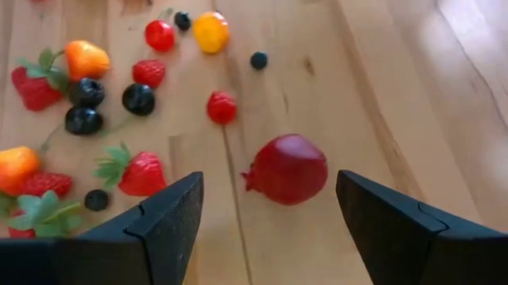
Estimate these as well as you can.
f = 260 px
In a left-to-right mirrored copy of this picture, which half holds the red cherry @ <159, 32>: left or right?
Right.
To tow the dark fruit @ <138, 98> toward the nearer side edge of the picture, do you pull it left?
Yes.
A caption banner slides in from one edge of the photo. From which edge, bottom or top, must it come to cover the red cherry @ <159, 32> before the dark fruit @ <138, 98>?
Top.
